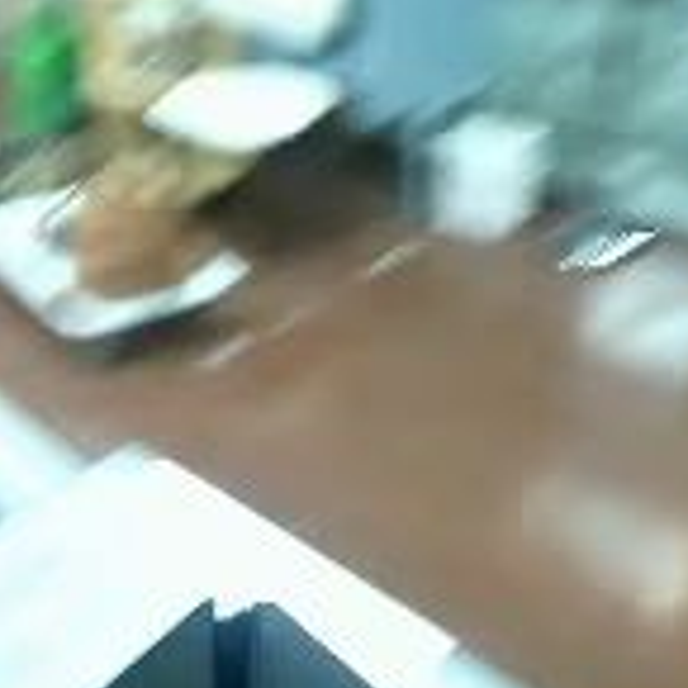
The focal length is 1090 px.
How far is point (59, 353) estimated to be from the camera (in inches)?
44.32

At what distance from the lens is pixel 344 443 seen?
3.276ft

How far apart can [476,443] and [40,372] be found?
1.471 feet

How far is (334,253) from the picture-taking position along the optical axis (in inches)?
50.21

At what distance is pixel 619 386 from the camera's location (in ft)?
3.489

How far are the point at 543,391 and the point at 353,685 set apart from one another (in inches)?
36.50

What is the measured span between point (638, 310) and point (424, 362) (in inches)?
9.38

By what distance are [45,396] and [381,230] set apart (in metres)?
0.463

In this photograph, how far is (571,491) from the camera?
0.941 meters

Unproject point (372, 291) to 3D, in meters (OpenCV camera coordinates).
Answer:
(0.030, -0.057, 1.210)

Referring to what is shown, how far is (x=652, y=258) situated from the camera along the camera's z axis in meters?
1.247

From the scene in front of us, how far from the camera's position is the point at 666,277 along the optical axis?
47.95 inches

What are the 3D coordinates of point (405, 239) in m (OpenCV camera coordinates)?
(0.070, -0.121, 1.293)

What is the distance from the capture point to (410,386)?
3.509 ft

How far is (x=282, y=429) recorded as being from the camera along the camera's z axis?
1018mm

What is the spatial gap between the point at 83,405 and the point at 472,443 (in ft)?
1.236

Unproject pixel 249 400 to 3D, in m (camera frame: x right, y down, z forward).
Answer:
(-0.092, 0.055, 1.054)

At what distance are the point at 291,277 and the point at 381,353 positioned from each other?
0.580 ft
